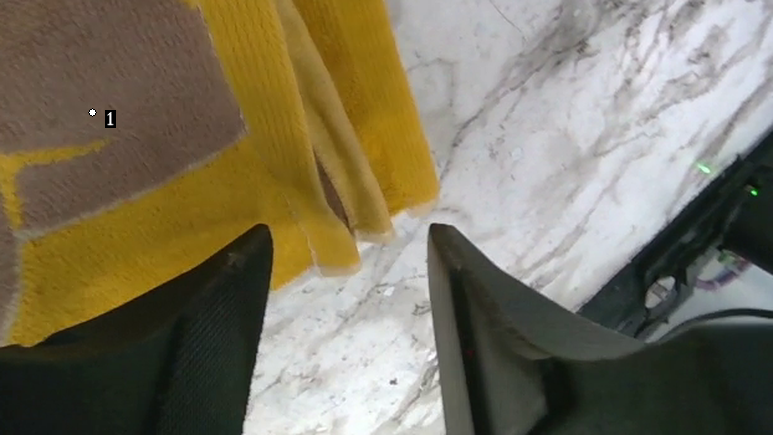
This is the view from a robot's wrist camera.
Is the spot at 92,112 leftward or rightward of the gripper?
Left.
